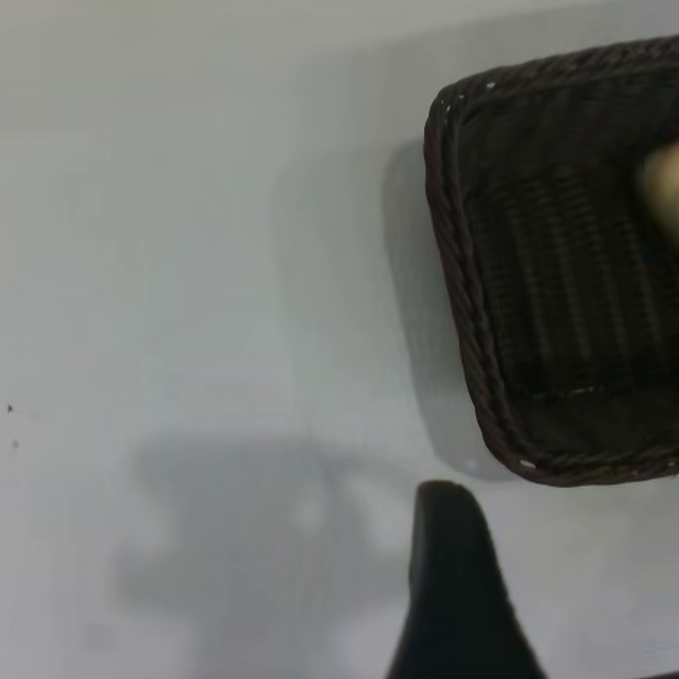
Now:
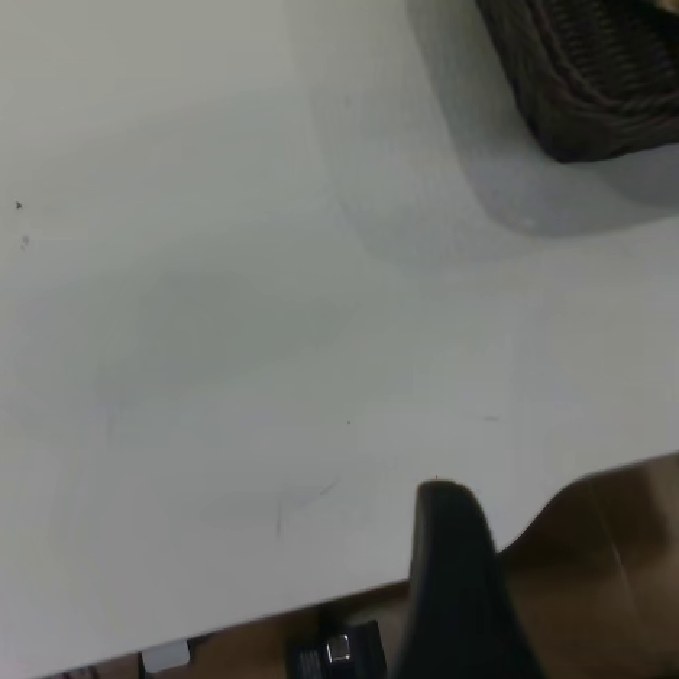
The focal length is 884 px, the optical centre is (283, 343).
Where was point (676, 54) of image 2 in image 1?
[628, 313]
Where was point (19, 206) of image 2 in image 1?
[10, 409]
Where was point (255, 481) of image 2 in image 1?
out of view
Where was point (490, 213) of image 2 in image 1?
[438, 452]
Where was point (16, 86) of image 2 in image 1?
[10, 282]
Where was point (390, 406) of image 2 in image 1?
[330, 632]
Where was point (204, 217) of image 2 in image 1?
[179, 434]
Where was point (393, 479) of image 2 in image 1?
out of view
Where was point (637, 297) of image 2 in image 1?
[558, 547]
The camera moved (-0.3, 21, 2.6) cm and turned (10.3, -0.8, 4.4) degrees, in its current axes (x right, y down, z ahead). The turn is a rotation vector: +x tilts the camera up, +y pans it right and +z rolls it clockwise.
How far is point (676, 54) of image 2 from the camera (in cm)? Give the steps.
Match in image 1: (628, 313)
Lens distortion: small
Corrected for the turn = (628, 313) rotated by (-10.3, 0.8, -4.4) degrees = (648, 446)
Shift in y = 446 - 54 = 392 px
Pixels from centre = 446 - 343 = 103 px
Depth = (focal length * move down - pixels from centre * move ahead) / shift = (884 * 21 - 103 * 2.6) / 392 = (18564 - 267.8) / 392 = 18296.2 / 392 = 46.7 cm
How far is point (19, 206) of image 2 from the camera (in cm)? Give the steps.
Match in image 1: (10, 409)
Lens distortion: small
Corrected for the turn = (10, 409) rotated by (-10.3, 0.8, -4.4) degrees = (27, 593)
Shift in y = 593 - 206 = 387 px
Pixels from centre = 593 - 343 = 250 px
Depth = (focal length * move down - pixels from centre * move ahead) / shift = (884 * 21 - 250 * 2.6) / 387 = (18564 - 650) / 387 = 17914 / 387 = 46.3 cm
